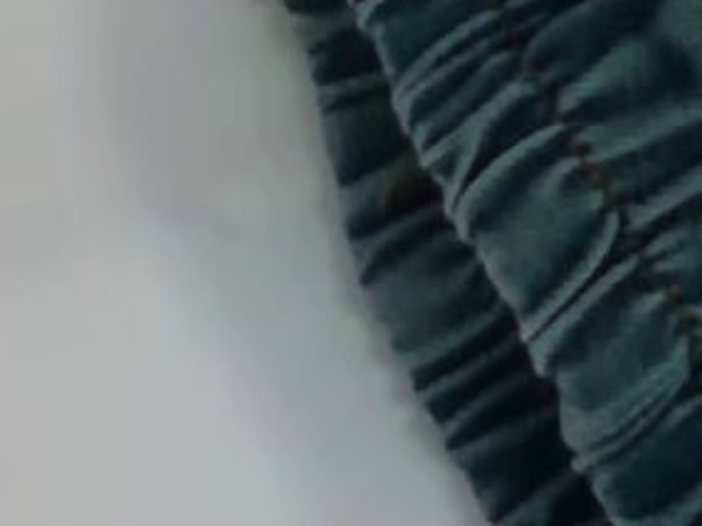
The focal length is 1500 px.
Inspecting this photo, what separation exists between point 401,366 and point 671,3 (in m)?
0.062

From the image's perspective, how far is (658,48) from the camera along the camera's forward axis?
194 millimetres

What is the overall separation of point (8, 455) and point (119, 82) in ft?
0.175

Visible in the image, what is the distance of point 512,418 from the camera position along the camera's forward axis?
0.207 metres

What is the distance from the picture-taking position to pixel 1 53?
0.214 metres

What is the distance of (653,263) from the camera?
0.639ft

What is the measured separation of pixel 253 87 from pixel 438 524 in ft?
0.215

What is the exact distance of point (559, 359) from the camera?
0.648 feet

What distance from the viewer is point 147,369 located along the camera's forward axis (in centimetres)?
21.3

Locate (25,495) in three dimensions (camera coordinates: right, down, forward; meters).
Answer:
(-0.044, 0.031, 0.215)

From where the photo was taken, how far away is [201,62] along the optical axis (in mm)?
211

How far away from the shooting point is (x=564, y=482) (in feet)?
0.678

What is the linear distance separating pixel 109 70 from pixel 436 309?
56mm

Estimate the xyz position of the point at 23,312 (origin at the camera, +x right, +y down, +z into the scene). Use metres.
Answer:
(-0.045, 0.007, 0.214)

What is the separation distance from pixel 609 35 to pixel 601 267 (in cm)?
3.1

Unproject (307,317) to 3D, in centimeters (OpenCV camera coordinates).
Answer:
(-0.6, 0.7, 21.0)

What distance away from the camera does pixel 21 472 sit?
215 mm

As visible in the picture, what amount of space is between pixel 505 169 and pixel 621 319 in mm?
25
